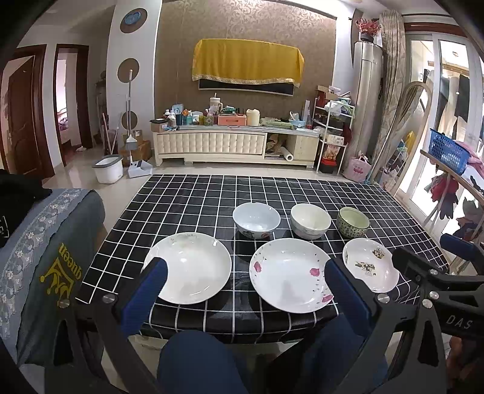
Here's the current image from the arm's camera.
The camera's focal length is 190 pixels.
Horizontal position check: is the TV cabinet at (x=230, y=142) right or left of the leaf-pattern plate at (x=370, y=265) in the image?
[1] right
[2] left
2
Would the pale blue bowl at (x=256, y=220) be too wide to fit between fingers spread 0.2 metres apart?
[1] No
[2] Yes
1
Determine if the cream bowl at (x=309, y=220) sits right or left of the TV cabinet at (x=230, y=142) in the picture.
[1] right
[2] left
1
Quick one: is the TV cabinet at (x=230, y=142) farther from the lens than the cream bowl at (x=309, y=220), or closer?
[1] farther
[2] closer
1
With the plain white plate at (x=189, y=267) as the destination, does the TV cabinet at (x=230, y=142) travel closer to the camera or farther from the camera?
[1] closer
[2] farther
1
